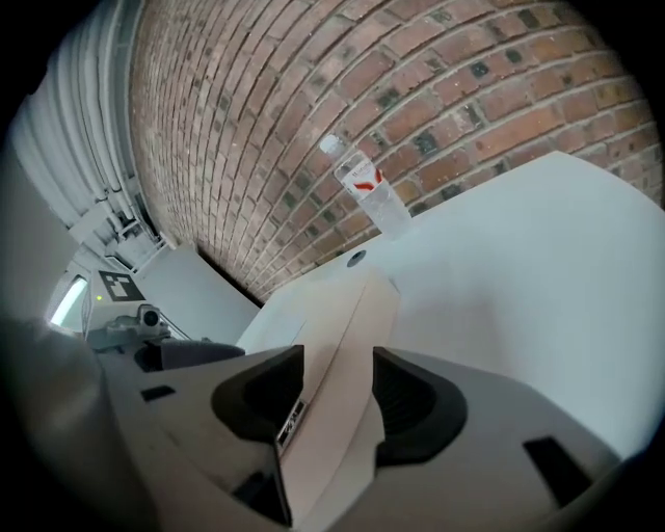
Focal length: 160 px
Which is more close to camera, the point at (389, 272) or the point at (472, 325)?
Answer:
point at (472, 325)
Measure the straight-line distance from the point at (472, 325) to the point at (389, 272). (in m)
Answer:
0.153
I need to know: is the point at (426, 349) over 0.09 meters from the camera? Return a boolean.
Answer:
True
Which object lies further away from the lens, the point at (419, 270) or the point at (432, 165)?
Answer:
point at (432, 165)
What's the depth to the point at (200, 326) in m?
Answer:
0.851
